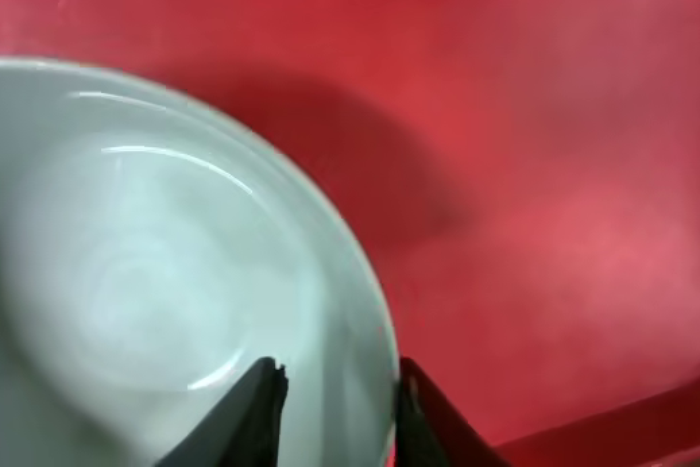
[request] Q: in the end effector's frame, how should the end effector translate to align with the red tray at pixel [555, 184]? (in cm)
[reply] right by 6.4, then up by 2.6
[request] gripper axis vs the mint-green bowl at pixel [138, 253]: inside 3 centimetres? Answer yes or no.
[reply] No.
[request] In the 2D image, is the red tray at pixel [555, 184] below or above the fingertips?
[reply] Above.
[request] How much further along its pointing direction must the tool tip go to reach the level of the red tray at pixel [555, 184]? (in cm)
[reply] 5.0
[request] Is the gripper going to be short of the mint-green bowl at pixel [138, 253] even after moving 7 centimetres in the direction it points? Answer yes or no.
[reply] No.
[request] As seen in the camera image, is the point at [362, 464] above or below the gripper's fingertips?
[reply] Below.
